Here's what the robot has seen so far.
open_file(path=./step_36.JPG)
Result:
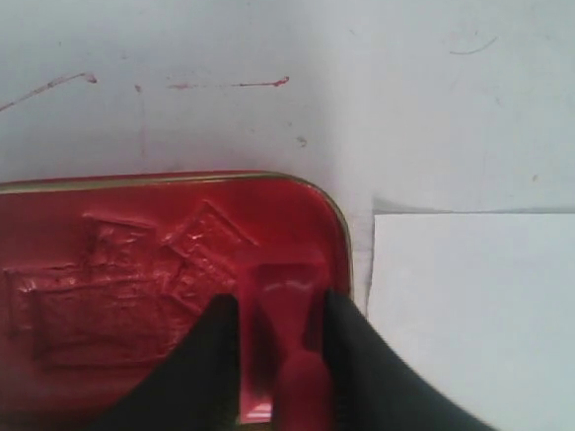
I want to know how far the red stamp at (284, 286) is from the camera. approx. 11.4 centimeters
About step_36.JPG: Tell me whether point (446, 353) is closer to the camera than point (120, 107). no
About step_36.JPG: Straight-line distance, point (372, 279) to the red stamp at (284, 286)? approx. 7.4 centimeters
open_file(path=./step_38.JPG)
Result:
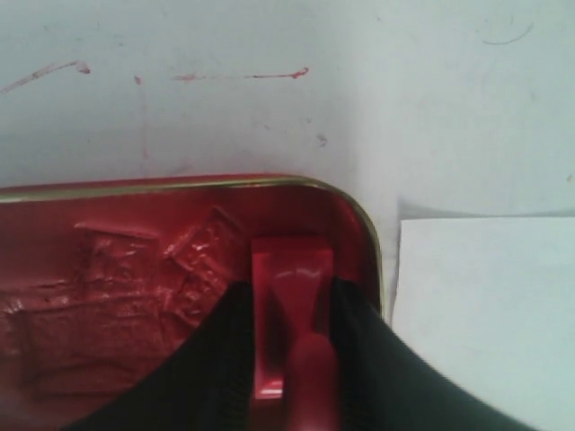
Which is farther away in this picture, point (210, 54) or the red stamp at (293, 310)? point (210, 54)
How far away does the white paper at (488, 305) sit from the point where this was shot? approx. 15.7 centimeters
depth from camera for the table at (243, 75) approx. 13.6 centimeters
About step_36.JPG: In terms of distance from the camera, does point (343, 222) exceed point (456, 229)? no
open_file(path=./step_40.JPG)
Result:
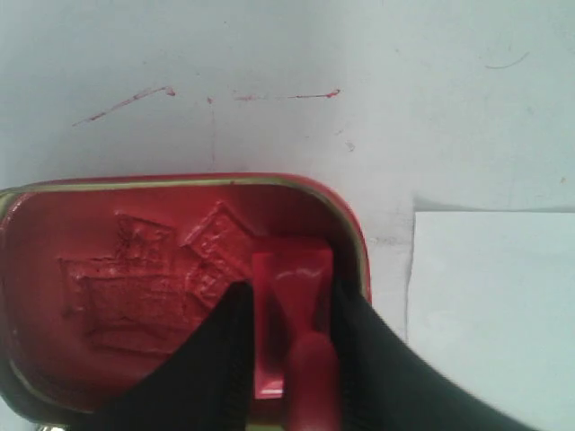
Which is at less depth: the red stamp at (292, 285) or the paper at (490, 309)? the red stamp
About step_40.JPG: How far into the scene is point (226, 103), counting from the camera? approx. 17.2 centimeters
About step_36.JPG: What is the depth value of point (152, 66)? approx. 16.1 centimeters
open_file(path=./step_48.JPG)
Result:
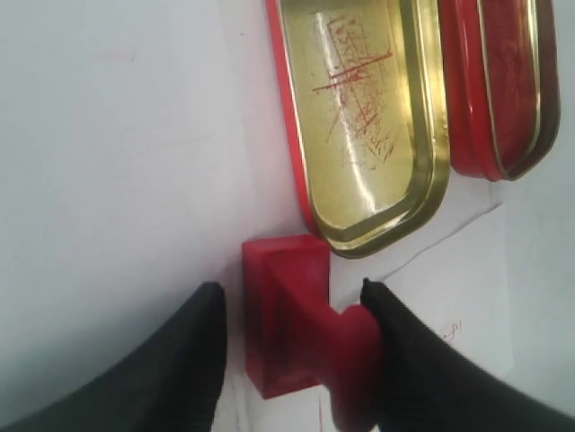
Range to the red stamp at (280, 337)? approx. 11.7 centimeters
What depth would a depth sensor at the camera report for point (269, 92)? approx. 14.0 centimeters
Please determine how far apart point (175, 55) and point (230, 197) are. approx. 4.2 centimeters
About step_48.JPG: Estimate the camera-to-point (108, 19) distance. approx. 10.8 centimeters
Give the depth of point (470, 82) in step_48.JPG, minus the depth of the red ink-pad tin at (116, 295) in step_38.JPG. 6.1 centimeters
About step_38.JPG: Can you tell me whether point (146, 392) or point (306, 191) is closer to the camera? point (146, 392)
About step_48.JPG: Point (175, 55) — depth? approx. 11.9 centimeters
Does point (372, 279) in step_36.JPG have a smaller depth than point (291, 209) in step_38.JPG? no
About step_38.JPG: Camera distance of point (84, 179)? approx. 13.0 centimeters
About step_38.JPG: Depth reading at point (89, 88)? approx. 13.1 centimeters
